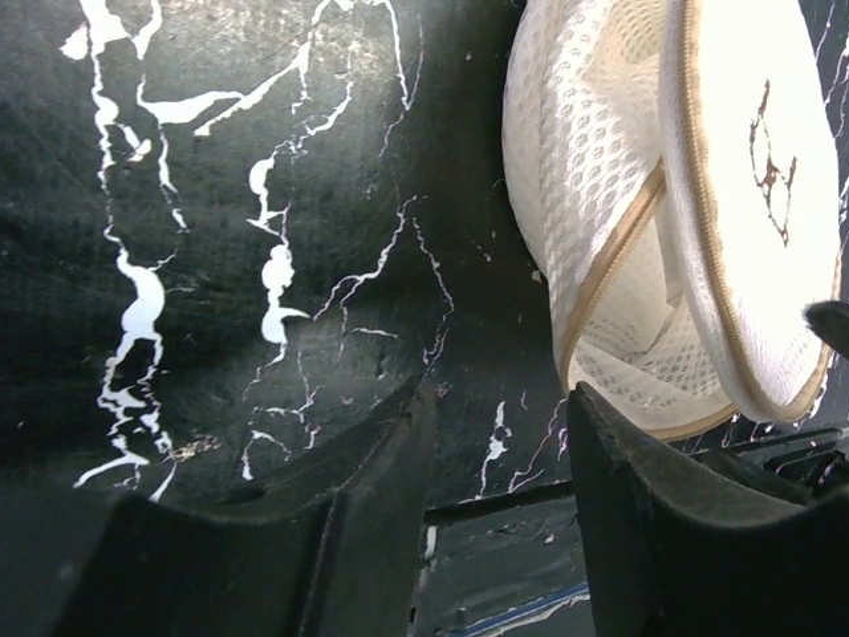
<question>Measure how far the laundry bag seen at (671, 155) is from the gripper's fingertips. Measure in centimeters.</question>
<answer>7.2 cm.</answer>
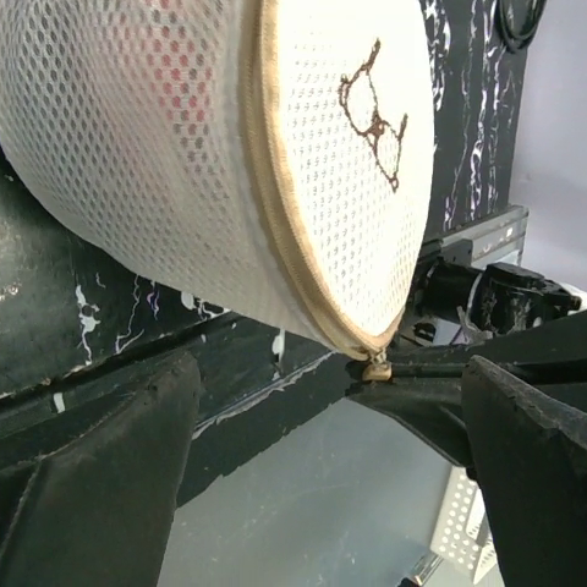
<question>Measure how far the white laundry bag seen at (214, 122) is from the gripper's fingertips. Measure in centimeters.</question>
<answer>7.4 cm.</answer>
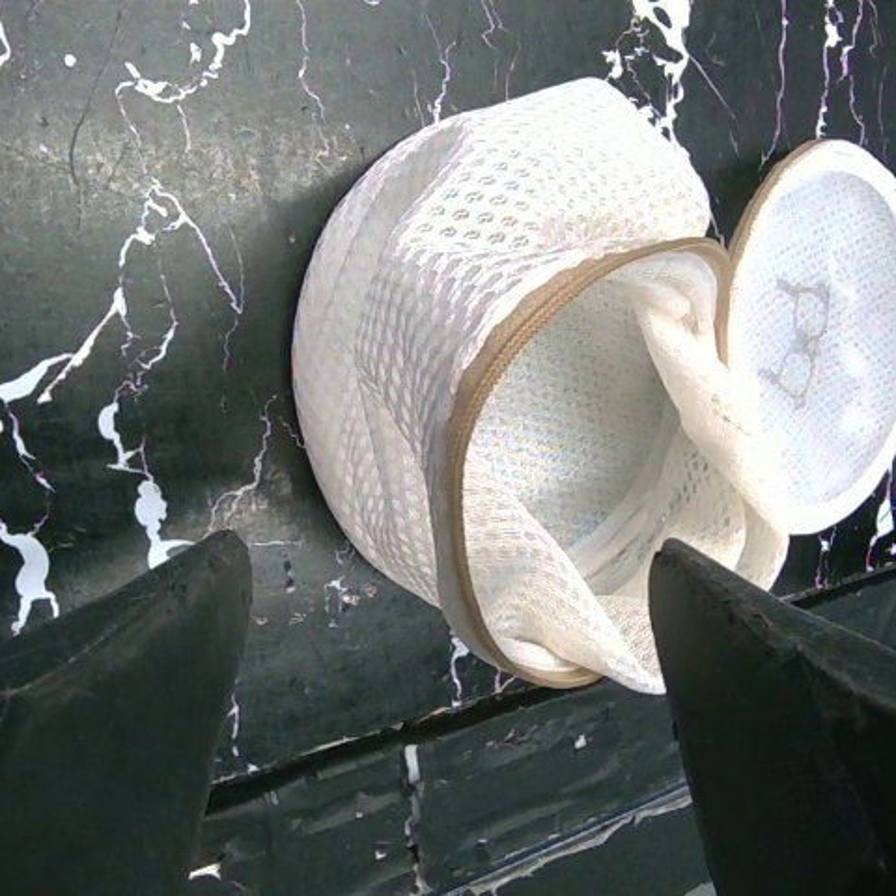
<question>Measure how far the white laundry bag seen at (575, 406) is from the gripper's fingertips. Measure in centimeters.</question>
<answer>15.3 cm.</answer>
